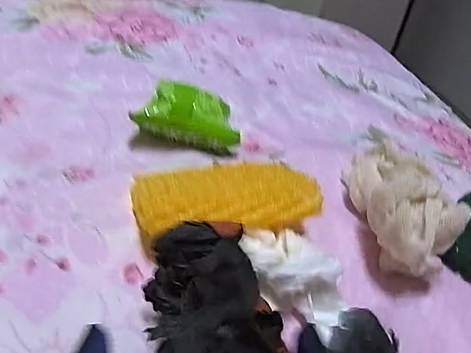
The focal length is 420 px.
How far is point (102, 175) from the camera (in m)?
0.21
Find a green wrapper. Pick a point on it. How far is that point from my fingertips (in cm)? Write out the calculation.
Where the fingertips would meet: pixel (197, 340), depth ≈ 13.1 cm
Green wrapper: pixel (186, 119), depth ≈ 21.9 cm
Forward = object depth - fingertip depth = 21.9 - 13.1 = 8.8 cm
Right of the fingertips ≈ -0.6 cm
Down from the fingertips ≈ -9.6 cm
Straight-line distance = √(forward² + right² + down²) = √(8.8² + (-0.6)² + (-9.6)²) = 13.0 cm
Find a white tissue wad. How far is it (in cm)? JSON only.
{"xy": [294, 270], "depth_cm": 15.5}
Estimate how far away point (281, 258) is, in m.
0.16
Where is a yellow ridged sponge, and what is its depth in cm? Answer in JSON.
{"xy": [226, 196], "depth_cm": 17.5}
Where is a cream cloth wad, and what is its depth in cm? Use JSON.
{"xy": [399, 203], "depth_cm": 16.5}
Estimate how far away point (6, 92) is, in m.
0.25
